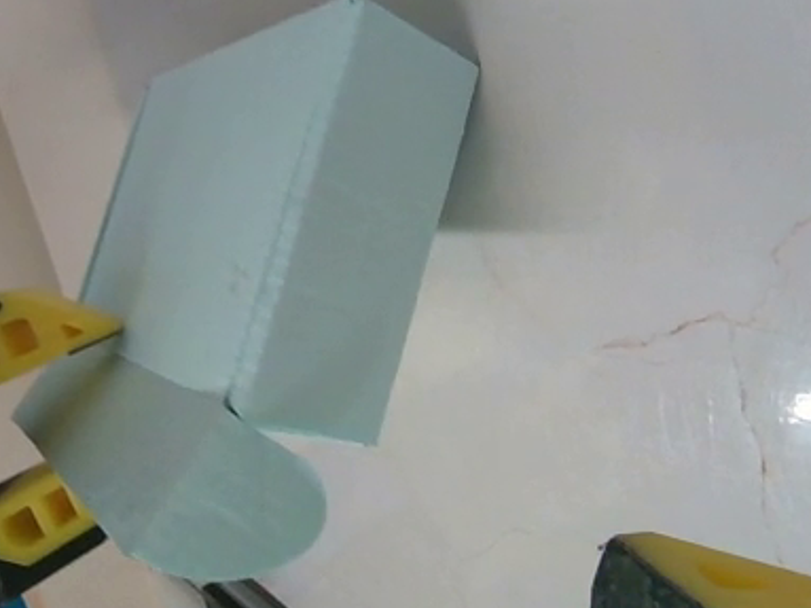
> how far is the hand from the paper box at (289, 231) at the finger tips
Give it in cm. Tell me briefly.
10.6 cm in a straight line.
